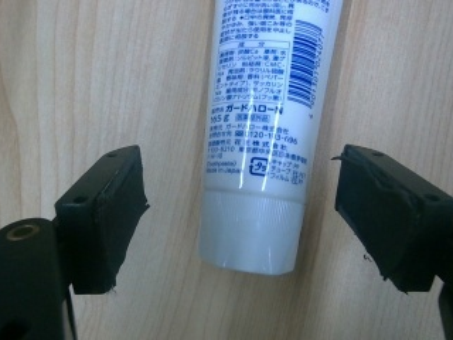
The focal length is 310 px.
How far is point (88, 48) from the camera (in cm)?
14.8
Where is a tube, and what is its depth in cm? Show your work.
Position in the image: (259, 142)
Edge pixels: (207, 130), (315, 138)
Apparent size = sqrt((315 - 207)**2 + (138 - 130)**2) = 108 px
Physical size ~ 3.9 cm
Distance = focal length * physical size / apparent size = 310 * 3.9 / 108 = 11.2 cm
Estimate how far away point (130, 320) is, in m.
0.147
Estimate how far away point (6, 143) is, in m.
0.154
